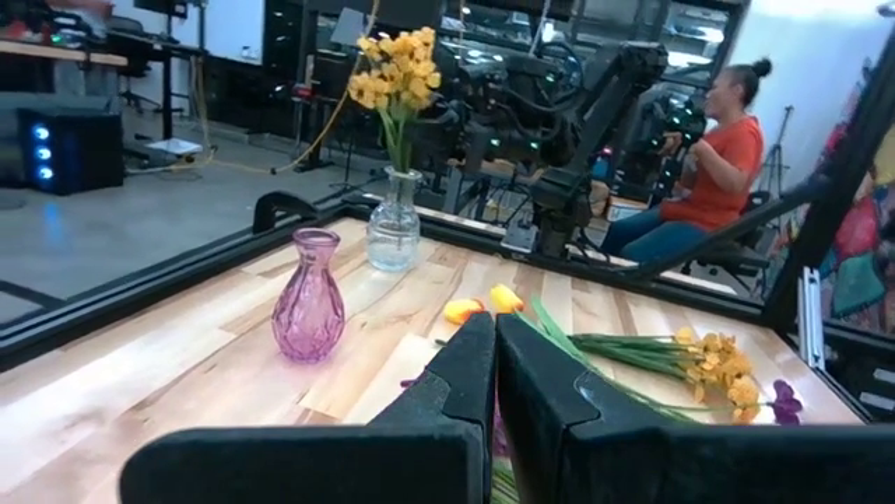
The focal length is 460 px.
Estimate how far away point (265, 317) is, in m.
0.447
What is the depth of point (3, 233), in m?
2.237
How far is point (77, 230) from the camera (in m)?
2.429
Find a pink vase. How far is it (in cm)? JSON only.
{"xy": [309, 310], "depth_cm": 37.1}
